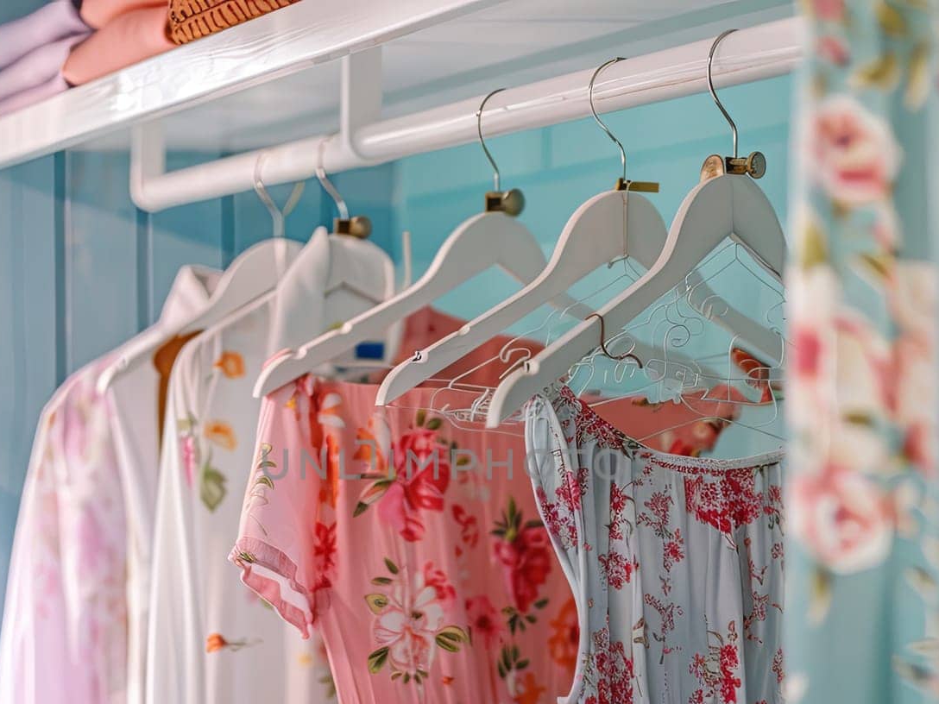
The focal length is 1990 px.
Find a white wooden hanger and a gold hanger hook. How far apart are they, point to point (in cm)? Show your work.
White wooden hanger: pixel (675, 262), depth ≈ 161.1 cm
Gold hanger hook: pixel (735, 158), depth ≈ 166.2 cm
Difference in the image plane ≈ 10.9 cm
Depth difference = 166.2 - 161.1 = 5.1 cm
Straight-line distance = √(difference in the image plane² + depth difference²) = √(10.9² + 5.1²) = 12.0 cm
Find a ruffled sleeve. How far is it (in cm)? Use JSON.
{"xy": [176, 665], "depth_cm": 189.4}
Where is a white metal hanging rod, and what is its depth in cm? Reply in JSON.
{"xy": [457, 116], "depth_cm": 176.3}
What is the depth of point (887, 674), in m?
1.10
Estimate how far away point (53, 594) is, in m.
2.03
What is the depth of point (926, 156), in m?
1.10
